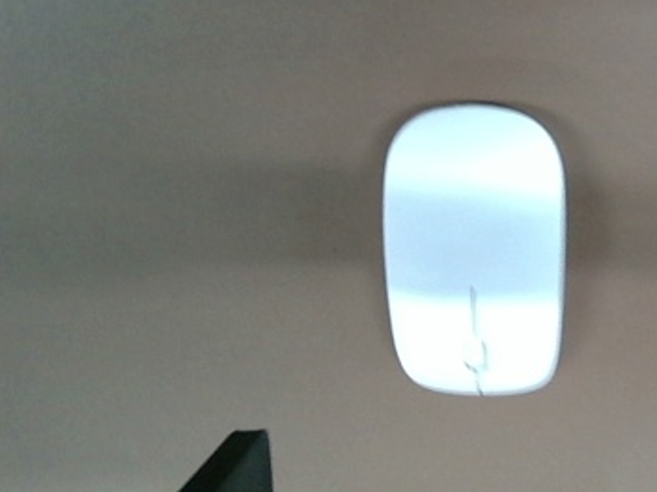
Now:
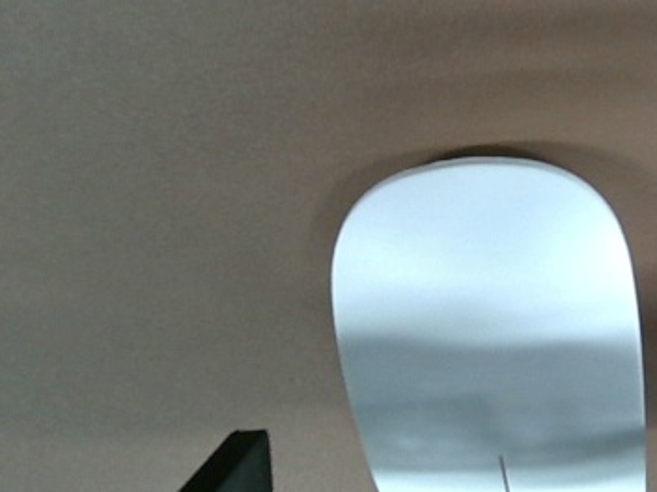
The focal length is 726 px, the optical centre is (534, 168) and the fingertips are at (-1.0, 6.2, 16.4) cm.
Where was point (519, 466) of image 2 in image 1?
[484, 293]
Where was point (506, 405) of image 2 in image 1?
[479, 258]
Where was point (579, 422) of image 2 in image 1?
[524, 272]
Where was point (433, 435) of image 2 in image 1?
[435, 271]
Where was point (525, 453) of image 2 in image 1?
[489, 286]
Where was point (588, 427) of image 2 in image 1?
[529, 276]
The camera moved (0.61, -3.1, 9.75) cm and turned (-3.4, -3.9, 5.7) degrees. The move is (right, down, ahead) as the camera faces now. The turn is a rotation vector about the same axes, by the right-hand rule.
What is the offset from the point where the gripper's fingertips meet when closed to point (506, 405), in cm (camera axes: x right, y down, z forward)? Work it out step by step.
Match in image 1: (479, 258)
Lens distortion: small
With the camera's turn undone = (479, 258) rotated by (3.4, 3.9, -5.7) degrees = (536, 217)
Parallax in y = 217 − 405 = -188 px
Pixels from centre = 217 − 168 = 49 px
Depth = (focal length × move down − pixels from centre × move ahead) ÷ parallax = (726 × (-3.1) − 49 × 9.75) ÷ (-188) = (-2250.6 − 477.75) ÷ (-188) = -2728.35 ÷ (-188) = 14.5 cm
Right of the camera = (x − centre x) × depth ÷ focal length = (506 − 534) × 14.5 ÷ 726 = -0.6 cm
Down from the camera = (y − centre y) × depth ÷ focal length = (405 − 168) × 14.5 ÷ 726 = 4.7 cm
From the fingertips = (right, down, depth) − fingertips = (-0.6, 4.7, 14.5) − (-1.0, 6.2, 16.4) = (0.4, -1.5, -1.9) cm
Between the fingers? maybe
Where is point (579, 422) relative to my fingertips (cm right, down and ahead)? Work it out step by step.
Match in image 1: (524, 272)
Lens distortion: small
With the camera's turn undone = (524, 272) rotated by (3.4, 3.9, -5.7) degrees = (581, 227)
Parallax in y = 227 − 422 = -195 px
Pixels from centre = 227 − 168 = 59 px
Depth = (focal length × move down − pixels from centre × move ahead) ÷ parallax = (726 × (-3.1) − 59 × 9.75) ÷ (-195) = (-2250.6 − 575.25) ÷ (-195) = -2825.85 ÷ (-195) = 14.5 cm
Right of the camera = (x − centre x) × depth ÷ focal length = (579 − 534) × 14.5 ÷ 726 = 0.9 cm
Down from the camera = (y − centre y) × depth ÷ focal length = (422 − 168) × 14.5 ÷ 726 = 5.1 cm
From the fingertips = (right, down, depth) − fingertips = (0.9, 5.1, 14.5) − (-1.0, 6.2, 16.4) = (1.9, -1.1, -1.9) cm
Between the fingers? maybe
